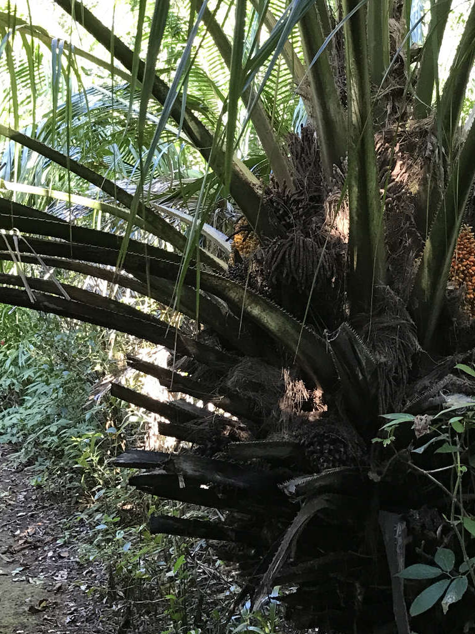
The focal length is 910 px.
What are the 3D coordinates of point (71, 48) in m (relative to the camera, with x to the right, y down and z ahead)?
(-0.33, -0.54, 1.82)

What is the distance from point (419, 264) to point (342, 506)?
51 centimetres

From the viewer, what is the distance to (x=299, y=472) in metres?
1.85

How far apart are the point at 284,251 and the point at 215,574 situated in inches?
73.2

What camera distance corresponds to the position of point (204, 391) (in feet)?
6.83

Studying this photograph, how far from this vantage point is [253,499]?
1.89 meters

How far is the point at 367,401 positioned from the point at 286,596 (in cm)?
54

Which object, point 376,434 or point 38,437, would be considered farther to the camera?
point 38,437

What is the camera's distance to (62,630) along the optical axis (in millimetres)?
3376

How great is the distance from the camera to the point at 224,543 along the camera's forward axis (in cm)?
227

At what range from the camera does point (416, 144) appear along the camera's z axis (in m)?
1.86

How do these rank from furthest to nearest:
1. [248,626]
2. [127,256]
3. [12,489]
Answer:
[12,489] → [248,626] → [127,256]

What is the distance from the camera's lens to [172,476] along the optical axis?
71.1 inches

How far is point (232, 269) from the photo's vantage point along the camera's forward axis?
6.70 feet

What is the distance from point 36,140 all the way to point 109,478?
2.86 metres

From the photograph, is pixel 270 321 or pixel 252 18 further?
pixel 270 321

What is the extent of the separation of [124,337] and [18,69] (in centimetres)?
172

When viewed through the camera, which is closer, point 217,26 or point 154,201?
point 217,26

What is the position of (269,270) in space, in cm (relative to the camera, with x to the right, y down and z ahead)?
(7, -10, 188)

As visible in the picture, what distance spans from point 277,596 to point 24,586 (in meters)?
1.94

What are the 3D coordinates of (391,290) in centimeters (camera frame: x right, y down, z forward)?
(31, -5, 180)

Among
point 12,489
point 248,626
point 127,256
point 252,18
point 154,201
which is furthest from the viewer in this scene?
point 12,489

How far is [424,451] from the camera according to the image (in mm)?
1756
